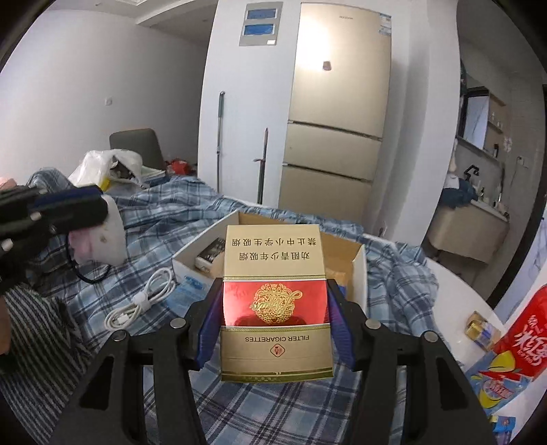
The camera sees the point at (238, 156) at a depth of 1.7 m.
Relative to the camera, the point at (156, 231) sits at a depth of 0.3 m.
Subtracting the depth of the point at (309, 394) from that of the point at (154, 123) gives 2.3 m.
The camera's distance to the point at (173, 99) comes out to 2.5 m.
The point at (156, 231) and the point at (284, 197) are 1.0 m apart.
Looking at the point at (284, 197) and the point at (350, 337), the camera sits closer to the point at (350, 337).
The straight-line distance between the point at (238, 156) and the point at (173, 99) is 2.0 m.
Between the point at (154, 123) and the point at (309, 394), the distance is 3.3 m.
